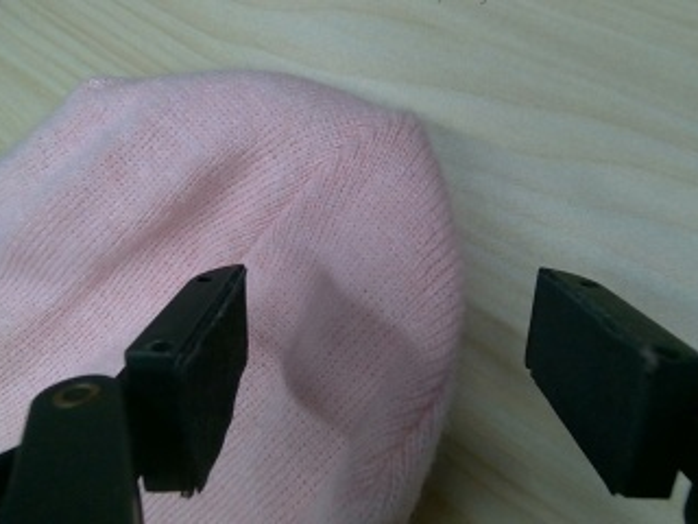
what is distance of pixel (162, 169) to the camera
Reply in plain English. Close to 0.120 m.
What's the camera depth reading for pixel (302, 97)? Reply in plain English. I'd estimate 0.114 m.
Tell me how far into the scene pixel (199, 243) sits, measured from the camera. Reply in plain English. Roughly 0.127 m from the viewpoint.
